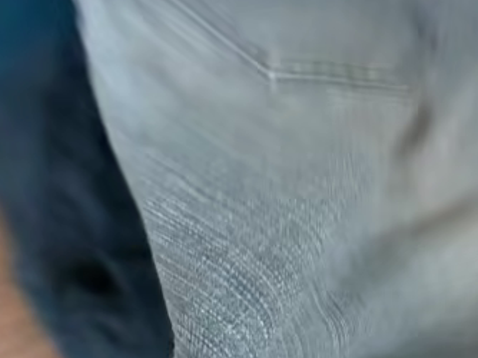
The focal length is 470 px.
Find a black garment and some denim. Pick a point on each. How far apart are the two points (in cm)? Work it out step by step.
Black garment: pixel (49, 169), depth: about 24.6 cm
Denim: pixel (424, 268), depth: about 23.8 cm
Difference in the image plane: about 20.3 cm
Depth difference = 24.6 - 23.8 = 0.8 cm
Total distance = sqrt(difference in the image plane^2 + depth difference^2) = sqrt(20.3^2 + 0.8^2) = 20.3 cm
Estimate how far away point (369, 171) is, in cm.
25.2
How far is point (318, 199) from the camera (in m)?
0.245
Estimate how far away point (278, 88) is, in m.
0.264
